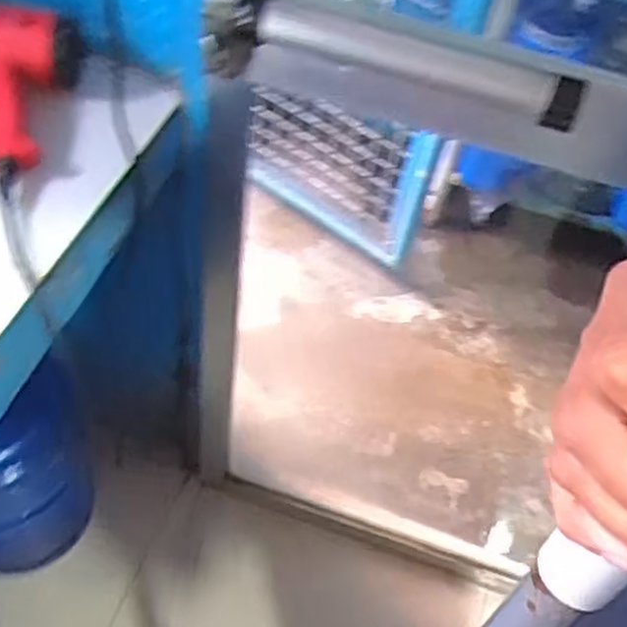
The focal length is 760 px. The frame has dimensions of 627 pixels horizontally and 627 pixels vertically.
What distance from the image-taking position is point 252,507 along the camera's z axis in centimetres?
145.4

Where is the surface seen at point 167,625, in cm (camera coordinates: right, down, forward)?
(-25.7, 54.8, 132.4)

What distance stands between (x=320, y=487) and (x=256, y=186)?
1069mm

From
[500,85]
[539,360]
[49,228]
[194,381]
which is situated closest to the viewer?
[500,85]

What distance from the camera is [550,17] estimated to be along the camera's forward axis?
1.734 meters

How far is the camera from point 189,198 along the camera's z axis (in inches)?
39.63

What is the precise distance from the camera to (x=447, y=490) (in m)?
1.603

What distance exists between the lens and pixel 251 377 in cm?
165.9

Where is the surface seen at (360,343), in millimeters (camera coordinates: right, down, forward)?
(116, 75, 1889)

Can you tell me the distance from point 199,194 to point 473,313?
3.813 feet

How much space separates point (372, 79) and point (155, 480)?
94.0 cm

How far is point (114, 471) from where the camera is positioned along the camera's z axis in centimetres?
130.6

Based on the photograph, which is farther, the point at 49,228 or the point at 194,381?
the point at 194,381

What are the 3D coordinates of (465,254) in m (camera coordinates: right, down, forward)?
(0.450, -0.176, 2.261)

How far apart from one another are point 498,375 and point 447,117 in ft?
4.184

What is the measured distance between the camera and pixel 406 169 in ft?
5.914

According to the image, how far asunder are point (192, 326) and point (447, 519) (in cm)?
70.6

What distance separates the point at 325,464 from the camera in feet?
5.155

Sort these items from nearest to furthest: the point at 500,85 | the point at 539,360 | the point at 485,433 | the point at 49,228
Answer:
the point at 500,85 < the point at 49,228 < the point at 485,433 < the point at 539,360

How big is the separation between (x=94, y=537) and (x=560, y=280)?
133.6cm

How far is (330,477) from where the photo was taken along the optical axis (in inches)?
60.86

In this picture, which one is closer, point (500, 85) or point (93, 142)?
point (500, 85)

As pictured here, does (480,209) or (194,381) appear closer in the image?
(194,381)
